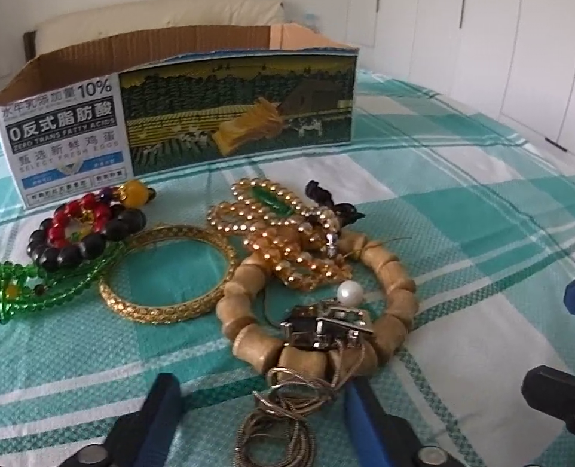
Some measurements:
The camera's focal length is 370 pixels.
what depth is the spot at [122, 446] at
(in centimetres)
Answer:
approx. 6.9 cm
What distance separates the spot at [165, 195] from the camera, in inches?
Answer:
approx. 9.1 in
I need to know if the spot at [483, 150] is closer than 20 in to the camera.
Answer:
yes
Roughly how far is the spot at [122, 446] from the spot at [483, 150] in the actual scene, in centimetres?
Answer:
approx. 41.5 cm
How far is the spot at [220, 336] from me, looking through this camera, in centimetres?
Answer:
approx. 14.0 cm
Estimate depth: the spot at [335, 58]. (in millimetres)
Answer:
approx. 267 mm
